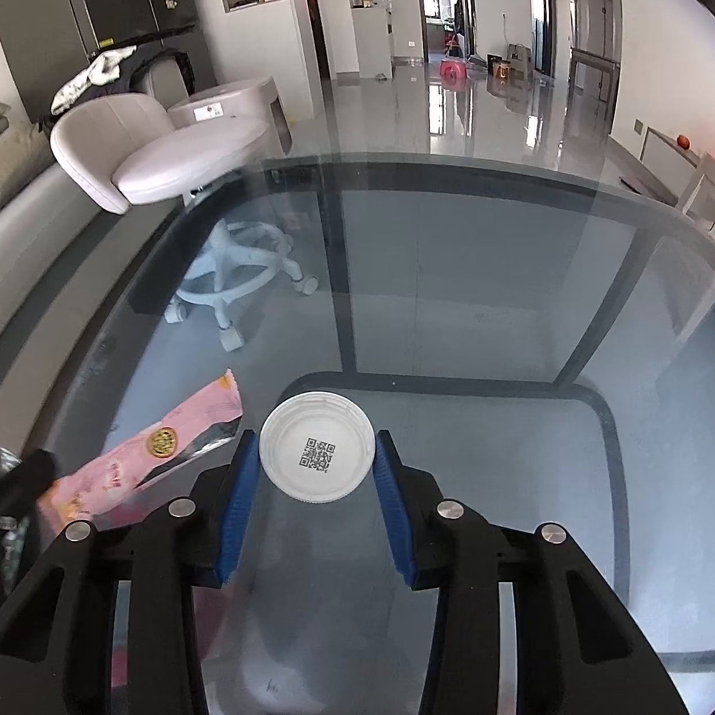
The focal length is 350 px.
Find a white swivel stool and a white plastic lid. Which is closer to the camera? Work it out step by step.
White swivel stool: at (120, 147), depth ≈ 55.5 cm
White plastic lid: at (318, 445), depth ≈ 12.3 cm
Comparison: 12.3 < 55.5
Answer: white plastic lid
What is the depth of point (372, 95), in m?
2.28
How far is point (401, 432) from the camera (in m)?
0.16
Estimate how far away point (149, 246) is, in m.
0.92
